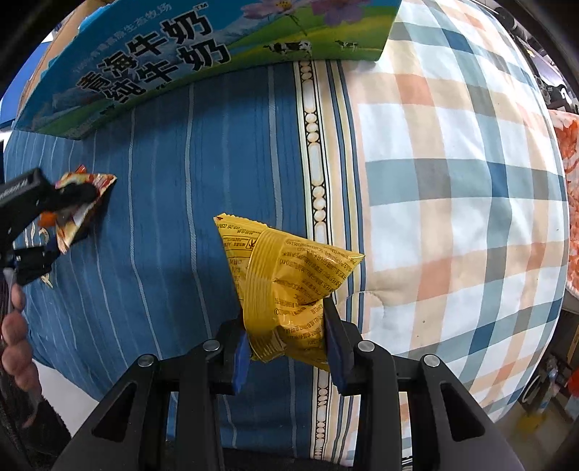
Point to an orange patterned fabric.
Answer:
(570,181)

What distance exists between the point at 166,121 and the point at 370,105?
0.155 metres

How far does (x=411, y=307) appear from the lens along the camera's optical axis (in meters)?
0.140

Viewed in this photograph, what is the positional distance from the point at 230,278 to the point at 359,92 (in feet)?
0.527

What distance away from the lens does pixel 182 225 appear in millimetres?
150

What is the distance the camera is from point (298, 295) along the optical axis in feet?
0.320

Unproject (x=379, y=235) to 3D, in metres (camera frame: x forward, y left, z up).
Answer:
(0.135, -0.059, 0.007)

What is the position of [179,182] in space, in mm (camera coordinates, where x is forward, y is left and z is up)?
(146, 80, 46)

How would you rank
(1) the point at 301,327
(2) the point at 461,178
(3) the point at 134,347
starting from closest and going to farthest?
(1) the point at 301,327, (2) the point at 461,178, (3) the point at 134,347

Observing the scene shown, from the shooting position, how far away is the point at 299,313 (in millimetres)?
96

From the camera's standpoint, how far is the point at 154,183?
0.147m

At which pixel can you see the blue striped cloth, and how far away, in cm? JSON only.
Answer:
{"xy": [163, 254], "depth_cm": 15.4}

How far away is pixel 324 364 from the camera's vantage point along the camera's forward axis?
0.329 ft

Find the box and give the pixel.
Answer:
(174, 54)

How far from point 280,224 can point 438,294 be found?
0.416 ft

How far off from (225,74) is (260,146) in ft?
0.245

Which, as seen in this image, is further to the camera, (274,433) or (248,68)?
(274,433)

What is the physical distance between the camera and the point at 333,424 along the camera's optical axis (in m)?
0.162

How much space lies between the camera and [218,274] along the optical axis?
0.495 ft

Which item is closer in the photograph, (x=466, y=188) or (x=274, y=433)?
(x=466, y=188)

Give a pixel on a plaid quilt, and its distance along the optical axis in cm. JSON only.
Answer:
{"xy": [452, 181], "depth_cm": 12.6}

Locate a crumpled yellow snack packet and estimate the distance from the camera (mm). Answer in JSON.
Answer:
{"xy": [286, 283], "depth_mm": 95}
